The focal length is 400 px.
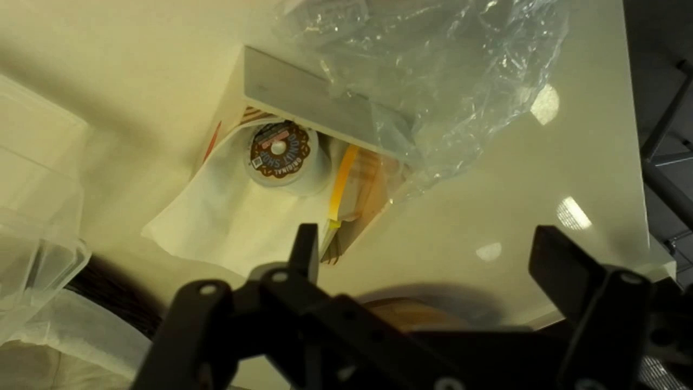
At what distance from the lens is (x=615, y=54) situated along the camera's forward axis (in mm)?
310

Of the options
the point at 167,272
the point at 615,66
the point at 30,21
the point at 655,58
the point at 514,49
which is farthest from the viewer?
the point at 655,58

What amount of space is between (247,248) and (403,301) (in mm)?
301

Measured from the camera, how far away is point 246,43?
0.840ft

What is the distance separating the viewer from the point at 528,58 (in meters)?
0.278

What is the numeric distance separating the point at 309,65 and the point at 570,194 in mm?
323

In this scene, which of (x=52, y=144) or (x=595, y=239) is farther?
(x=595, y=239)

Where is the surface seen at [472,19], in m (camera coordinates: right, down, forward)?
(0.080, -0.115, 0.258)

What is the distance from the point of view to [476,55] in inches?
10.58

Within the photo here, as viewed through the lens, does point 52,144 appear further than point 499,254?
No

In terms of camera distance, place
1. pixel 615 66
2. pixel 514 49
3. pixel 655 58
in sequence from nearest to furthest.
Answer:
pixel 514 49 → pixel 615 66 → pixel 655 58

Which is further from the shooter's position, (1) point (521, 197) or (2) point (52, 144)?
(1) point (521, 197)

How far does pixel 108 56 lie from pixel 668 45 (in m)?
1.558

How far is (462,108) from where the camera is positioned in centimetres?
26.3

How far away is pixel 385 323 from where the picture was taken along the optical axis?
8.9 centimetres

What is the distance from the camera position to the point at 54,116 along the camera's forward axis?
0.883ft

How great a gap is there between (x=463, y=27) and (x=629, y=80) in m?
0.173

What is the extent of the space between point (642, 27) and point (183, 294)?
1507 millimetres

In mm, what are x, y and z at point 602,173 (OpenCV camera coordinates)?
(263, -23, 412)

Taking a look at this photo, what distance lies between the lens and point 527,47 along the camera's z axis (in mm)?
275

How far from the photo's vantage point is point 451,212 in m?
0.419

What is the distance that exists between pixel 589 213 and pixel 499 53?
0.287m

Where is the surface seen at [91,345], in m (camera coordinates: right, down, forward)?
(-0.219, 0.128, 0.339)
